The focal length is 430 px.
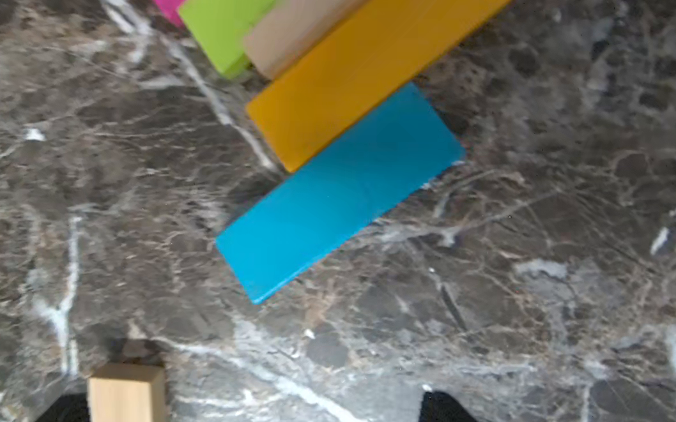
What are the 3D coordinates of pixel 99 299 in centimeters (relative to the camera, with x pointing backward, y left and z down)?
(-18.3, 10.8, 3.8)

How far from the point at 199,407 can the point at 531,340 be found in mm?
131

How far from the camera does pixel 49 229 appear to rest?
0.594 ft

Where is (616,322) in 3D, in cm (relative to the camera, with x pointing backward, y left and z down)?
(-17.0, -9.0, 3.3)

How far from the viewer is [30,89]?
0.174 meters

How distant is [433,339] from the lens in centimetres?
17.5

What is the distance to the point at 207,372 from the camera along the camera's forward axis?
0.600 ft

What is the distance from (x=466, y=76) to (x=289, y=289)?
3.94 inches

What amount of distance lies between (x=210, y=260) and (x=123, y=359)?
6.1 centimetres

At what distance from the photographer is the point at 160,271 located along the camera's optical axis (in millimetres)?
180

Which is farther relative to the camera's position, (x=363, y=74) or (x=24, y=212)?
(x=24, y=212)

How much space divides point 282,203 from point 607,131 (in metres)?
0.111

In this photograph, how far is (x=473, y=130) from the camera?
167mm

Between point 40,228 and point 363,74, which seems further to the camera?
point 40,228

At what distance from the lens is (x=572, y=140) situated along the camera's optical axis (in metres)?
0.165

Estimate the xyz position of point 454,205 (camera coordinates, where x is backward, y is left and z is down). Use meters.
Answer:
(-0.170, -0.040, -0.003)

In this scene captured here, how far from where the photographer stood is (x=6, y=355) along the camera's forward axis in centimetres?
18.9

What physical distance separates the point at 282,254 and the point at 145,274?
67 millimetres

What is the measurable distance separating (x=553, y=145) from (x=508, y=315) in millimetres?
58

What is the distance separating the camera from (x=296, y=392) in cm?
18.1
